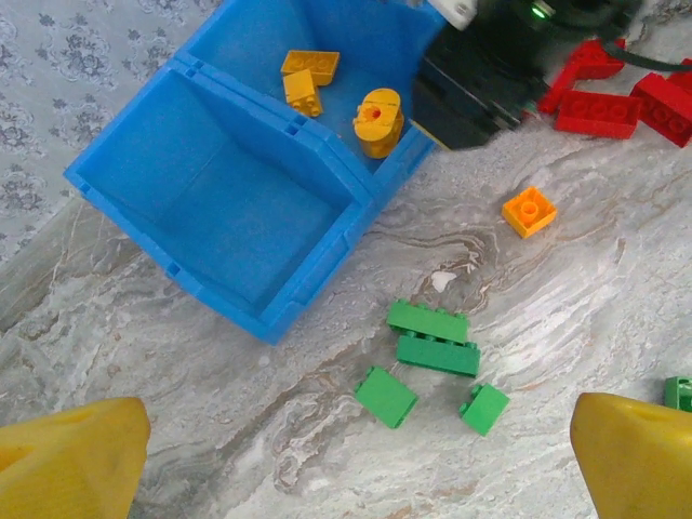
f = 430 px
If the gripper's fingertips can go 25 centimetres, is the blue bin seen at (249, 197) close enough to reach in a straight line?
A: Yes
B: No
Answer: B
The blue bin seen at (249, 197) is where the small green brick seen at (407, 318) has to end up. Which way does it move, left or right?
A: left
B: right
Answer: A
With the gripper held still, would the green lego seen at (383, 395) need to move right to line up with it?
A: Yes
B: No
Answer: B
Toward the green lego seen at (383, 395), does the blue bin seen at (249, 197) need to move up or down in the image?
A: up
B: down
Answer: B
